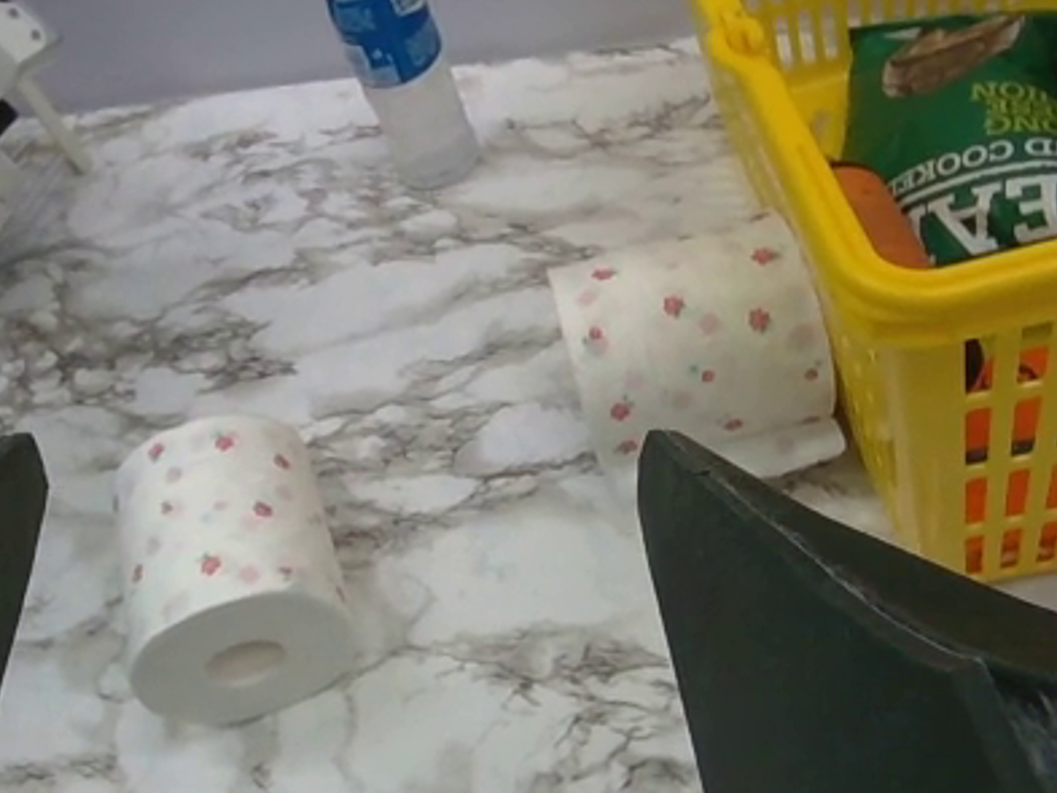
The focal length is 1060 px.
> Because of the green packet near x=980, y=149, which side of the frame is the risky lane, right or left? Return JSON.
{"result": "right"}
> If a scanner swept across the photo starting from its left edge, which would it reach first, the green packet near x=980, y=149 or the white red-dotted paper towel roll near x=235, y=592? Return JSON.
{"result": "the white red-dotted paper towel roll"}
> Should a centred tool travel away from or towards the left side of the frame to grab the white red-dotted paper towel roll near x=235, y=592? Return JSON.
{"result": "towards"}
